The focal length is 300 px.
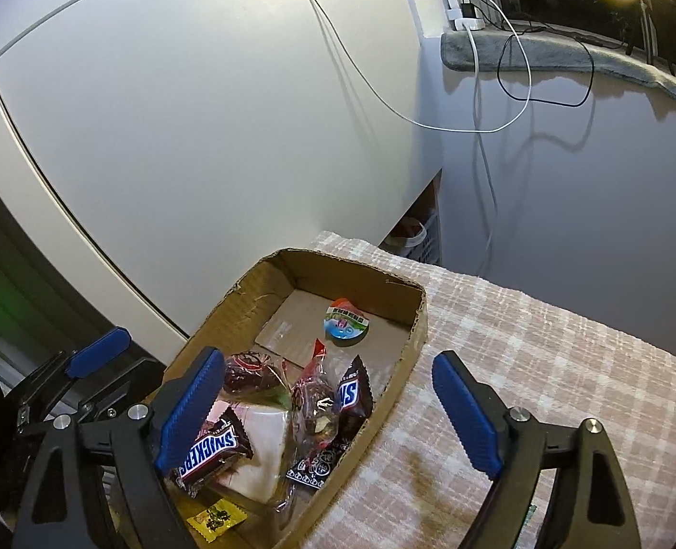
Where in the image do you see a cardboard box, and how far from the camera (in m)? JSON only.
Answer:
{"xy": [413, 339], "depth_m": 0.198}

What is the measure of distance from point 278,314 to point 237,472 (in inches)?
6.82

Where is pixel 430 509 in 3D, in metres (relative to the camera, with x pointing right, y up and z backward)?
(0.068, -0.167, -0.154)

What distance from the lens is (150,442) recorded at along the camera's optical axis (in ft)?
0.190

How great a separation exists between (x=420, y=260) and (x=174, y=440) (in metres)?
0.777

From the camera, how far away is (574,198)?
457 millimetres

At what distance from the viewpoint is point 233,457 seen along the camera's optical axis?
6.52 inches

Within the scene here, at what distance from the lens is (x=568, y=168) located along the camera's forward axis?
1.399ft

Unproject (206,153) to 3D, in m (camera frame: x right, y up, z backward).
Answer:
(-0.127, 0.118, -0.250)

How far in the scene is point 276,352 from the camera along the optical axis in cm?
27.8

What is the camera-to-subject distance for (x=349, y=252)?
0.349m

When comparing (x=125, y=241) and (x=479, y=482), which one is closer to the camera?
(x=479, y=482)

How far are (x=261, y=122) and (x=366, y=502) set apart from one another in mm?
367

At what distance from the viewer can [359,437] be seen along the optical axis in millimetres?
156

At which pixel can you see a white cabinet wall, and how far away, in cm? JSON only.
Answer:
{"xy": [229, 138], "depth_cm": 26.2}

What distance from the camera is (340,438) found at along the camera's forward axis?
0.568ft

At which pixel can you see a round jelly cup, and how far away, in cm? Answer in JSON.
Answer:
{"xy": [345, 325], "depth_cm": 25.8}

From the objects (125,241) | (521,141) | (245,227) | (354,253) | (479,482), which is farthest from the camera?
(521,141)

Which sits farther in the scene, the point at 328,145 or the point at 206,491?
the point at 328,145

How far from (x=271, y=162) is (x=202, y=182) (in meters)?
0.088

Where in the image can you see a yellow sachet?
(217, 519)
